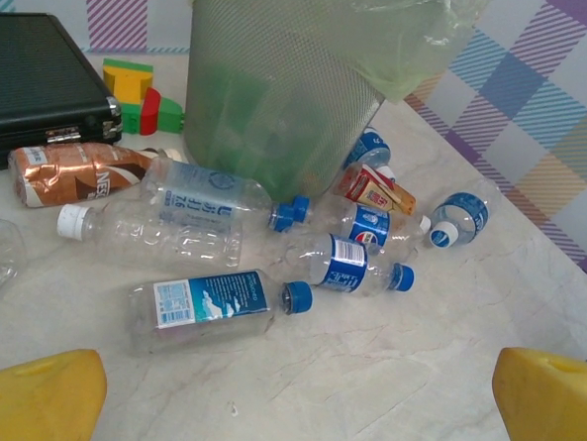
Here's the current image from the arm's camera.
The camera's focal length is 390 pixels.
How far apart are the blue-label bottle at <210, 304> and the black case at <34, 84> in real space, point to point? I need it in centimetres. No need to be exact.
approximately 31cm
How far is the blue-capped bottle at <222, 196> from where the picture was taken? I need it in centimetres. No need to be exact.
approximately 40cm
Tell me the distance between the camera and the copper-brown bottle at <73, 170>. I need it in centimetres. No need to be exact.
approximately 36cm
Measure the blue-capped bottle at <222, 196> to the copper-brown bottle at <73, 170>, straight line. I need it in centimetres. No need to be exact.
approximately 14cm
